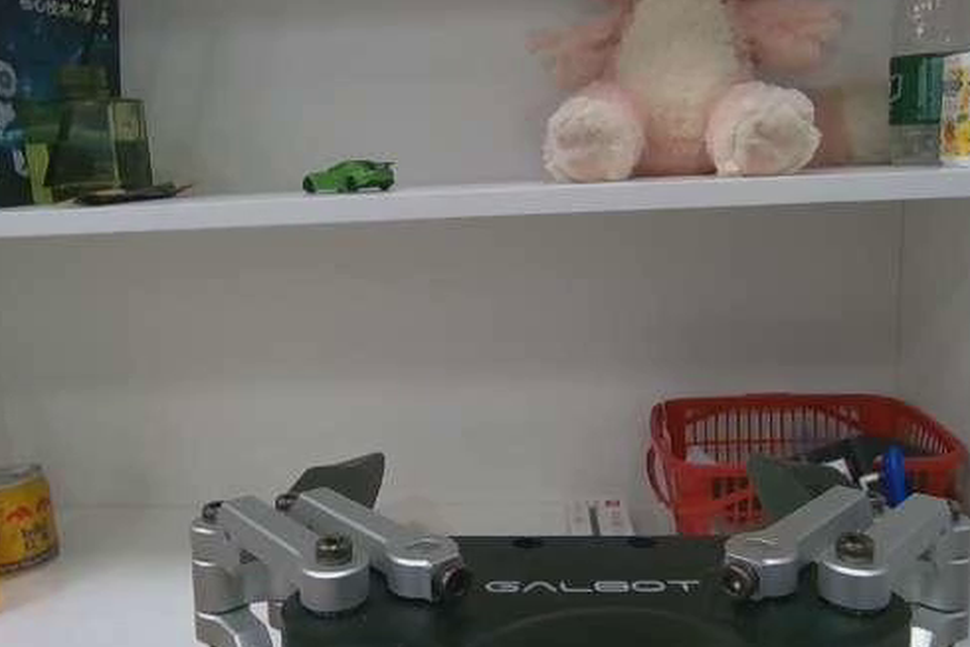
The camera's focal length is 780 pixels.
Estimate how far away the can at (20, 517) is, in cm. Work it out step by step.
True size: about 9.5 cm
Endpoints: (11, 468), (30, 567)
Size in the image = sqrt((30 - 11)^2 + (567 - 468)^2) = 101 px
Depth = focal length * true size / size in the image = 780 * 9.5 / 101 = 73.4 cm
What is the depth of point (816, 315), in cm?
77.8
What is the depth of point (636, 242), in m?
0.78
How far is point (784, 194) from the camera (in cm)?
52.7
